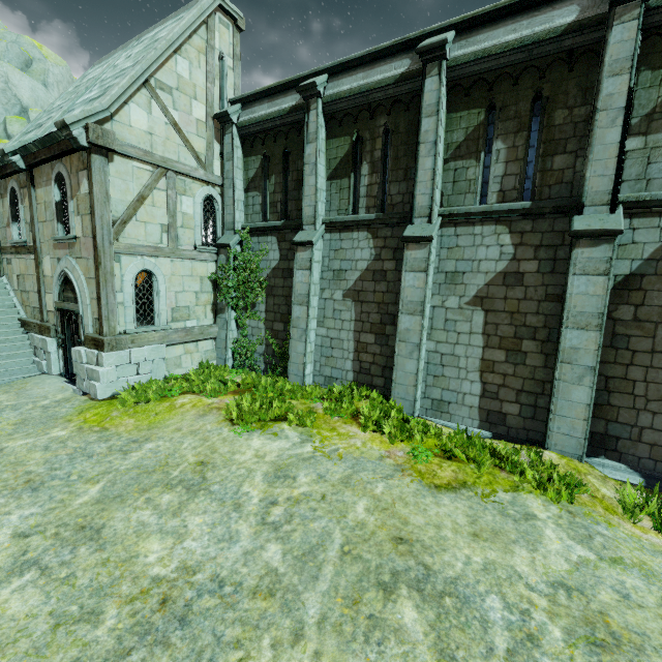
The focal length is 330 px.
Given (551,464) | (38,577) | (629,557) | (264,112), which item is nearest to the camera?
(38,577)

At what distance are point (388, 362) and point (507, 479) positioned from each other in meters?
4.46

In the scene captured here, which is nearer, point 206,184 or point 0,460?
point 0,460

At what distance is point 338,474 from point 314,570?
1919 millimetres

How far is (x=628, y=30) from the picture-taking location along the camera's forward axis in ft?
21.1

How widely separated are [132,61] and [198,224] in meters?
5.62

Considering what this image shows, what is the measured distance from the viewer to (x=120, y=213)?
9.78 metres

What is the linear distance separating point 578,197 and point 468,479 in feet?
21.8

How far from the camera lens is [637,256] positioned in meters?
6.93

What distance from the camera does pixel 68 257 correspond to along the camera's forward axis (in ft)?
34.2

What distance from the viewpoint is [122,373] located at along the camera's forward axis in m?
9.98

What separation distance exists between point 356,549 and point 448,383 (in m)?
5.56

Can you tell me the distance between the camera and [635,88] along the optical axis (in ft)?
22.2

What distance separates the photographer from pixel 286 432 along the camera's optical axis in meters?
7.60

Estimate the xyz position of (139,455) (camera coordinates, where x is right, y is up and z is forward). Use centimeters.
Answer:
(-409, -266, 706)

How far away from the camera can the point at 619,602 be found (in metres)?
3.76

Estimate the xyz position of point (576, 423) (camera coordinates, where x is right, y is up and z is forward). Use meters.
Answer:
(5.29, -1.99, 7.13)

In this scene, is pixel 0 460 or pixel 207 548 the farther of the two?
pixel 0 460

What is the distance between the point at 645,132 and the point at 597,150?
970mm

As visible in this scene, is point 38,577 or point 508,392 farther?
point 508,392

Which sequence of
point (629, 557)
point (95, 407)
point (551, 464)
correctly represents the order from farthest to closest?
point (95, 407) > point (551, 464) > point (629, 557)

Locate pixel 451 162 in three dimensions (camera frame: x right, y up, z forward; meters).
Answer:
(3.17, 4.43, 8.72)

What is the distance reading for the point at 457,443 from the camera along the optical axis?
7039mm
